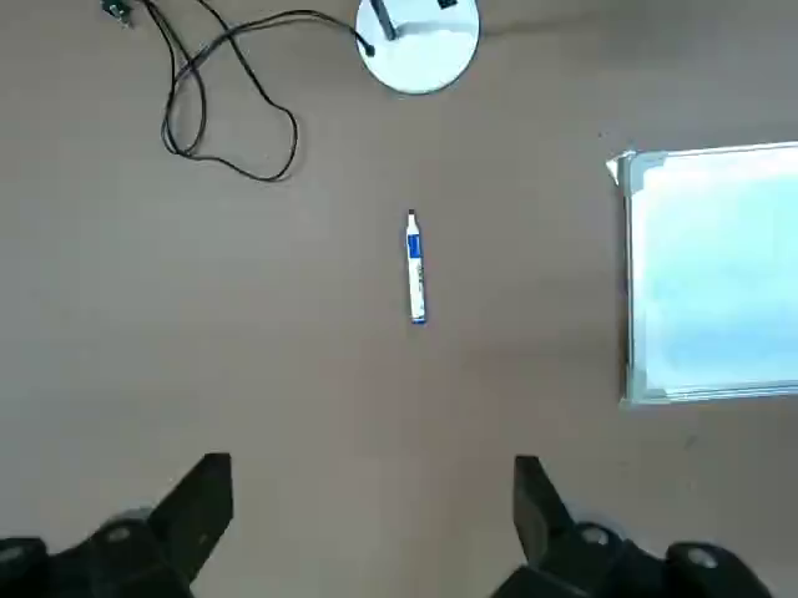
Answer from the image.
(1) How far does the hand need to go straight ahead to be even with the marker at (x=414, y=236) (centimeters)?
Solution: ~43.6 cm.
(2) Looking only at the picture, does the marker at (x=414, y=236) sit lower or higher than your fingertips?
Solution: Higher.
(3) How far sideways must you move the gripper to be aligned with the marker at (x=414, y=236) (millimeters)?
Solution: Right: 17 mm.
